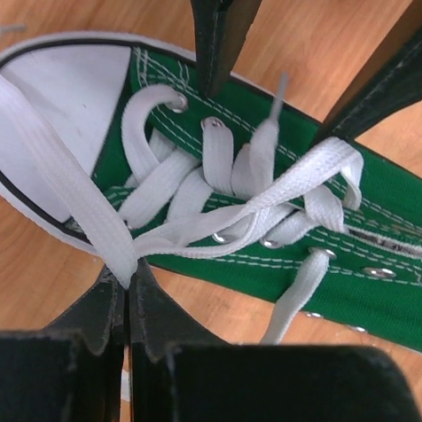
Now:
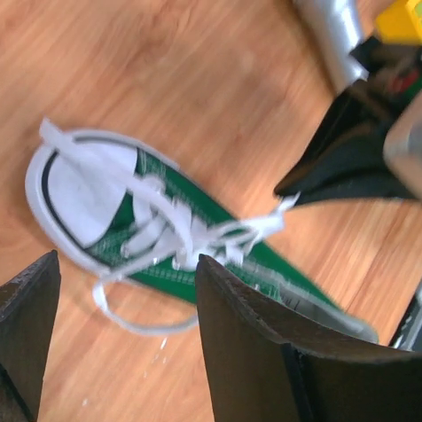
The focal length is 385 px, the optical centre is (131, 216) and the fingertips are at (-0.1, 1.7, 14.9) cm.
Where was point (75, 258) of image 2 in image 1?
[59, 236]
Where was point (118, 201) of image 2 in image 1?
[98, 142]
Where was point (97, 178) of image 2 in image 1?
[59, 111]
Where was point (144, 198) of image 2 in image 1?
[141, 129]
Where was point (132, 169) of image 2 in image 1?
[120, 86]
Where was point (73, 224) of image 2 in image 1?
[31, 188]
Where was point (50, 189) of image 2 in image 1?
out of view
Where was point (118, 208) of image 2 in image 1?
[99, 154]
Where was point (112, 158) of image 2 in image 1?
[91, 70]
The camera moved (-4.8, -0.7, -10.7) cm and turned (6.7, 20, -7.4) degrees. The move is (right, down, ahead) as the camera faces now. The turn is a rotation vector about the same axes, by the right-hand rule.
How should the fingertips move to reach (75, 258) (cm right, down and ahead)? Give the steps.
In image 1: (59, 236)
Lens distortion: small
Without the rotation = (59, 236) rotated by (-6.7, -20, 7.4) degrees = (-104, 268)
Disparity in x = -104 - 75 = -179 px
Pixels from centre = -104 - 131 = -235 px
Depth = (focal length · move right - pixels from centre · move ahead) / disparity = (385 · (-4.8) - (-235) · (-10.7)) / (-179) = (-1848 - 2514.5) / (-179) = -4362.5 / (-179) = 24.4 cm
Right of the camera = (x - centre x) · depth / focal length = (75 - 131) · 24.4 / 385 = -3.5 cm
Down from the camera = (y - centre y) · depth / focal length = (258 - 216) · 24.4 / 385 = 2.7 cm
From the fingertips = (right, down, depth) - fingertips = (-3.5, 2.7, 24.4) - (-0.1, 1.7, 14.9) = (-3.4, 1.0, 9.5) cm
If I closed now, would that point be between the fingertips? no
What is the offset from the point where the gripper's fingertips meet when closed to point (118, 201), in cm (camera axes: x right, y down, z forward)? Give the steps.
In image 1: (98, 142)
Lens distortion: small
Without the rotation = (98, 142) rotated by (-6.7, -20, 7.4) degrees = (-37, 170)
Disparity in x = -37 - 118 = -155 px
Pixels from centre = -37 - 131 = -168 px
Depth = (focal length · move right - pixels from centre · move ahead) / disparity = (385 · (-4.8) - (-168) · (-10.7)) / (-155) = (-1848 - 1797.6) / (-155) = -3645.6 / (-155) = 23.5 cm
Right of the camera = (x - centre x) · depth / focal length = (118 - 131) · 23.5 / 385 = -0.8 cm
Down from the camera = (y - centre y) · depth / focal length = (201 - 216) · 23.5 / 385 = -0.9 cm
From the fingertips = (right, down, depth) - fingertips = (-0.8, -0.9, 23.5) - (-0.1, 1.7, 14.9) = (-0.7, -2.6, 8.6) cm
If I closed now, would that point be between the fingertips? no
